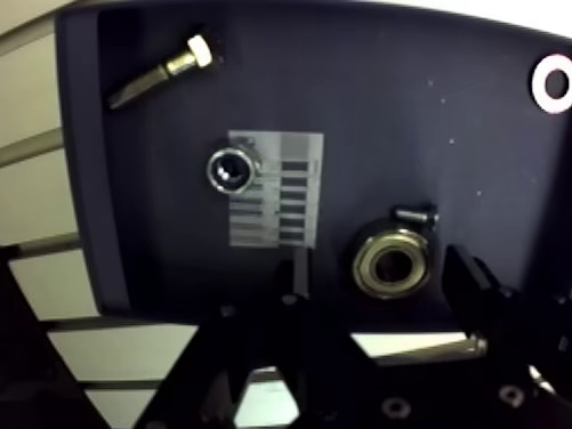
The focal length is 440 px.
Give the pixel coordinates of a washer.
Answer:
(554,83)

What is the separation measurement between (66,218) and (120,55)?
0.281ft

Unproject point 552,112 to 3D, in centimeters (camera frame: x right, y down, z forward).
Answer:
(10.9, -4.3, 15.3)

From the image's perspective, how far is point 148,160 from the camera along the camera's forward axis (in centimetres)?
17.0

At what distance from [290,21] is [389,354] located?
170 millimetres

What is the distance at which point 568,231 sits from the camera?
0.16 m

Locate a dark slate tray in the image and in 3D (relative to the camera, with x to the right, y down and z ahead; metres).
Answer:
[142,251], at (-0.062, 0.016, 0.181)

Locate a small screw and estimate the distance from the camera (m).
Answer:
[416,213], 0.170 m

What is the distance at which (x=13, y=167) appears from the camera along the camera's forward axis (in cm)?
17.9

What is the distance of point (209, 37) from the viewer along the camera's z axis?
13.9cm

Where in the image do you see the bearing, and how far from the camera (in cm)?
(393,261), 18.0 cm

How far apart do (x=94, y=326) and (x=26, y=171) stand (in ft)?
0.31

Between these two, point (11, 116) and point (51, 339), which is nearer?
point (11, 116)

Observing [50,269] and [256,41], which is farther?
[50,269]

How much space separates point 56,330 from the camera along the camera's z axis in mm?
225

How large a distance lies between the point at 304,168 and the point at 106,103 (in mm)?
78

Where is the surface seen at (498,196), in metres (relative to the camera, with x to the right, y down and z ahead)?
(0.091, -0.008, 0.172)

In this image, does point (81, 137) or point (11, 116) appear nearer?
point (81, 137)

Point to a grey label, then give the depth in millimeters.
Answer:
[278, 217], 178 millimeters

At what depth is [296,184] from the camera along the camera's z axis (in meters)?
0.17

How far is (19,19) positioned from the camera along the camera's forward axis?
148mm

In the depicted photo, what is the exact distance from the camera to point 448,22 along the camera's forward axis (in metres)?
0.14
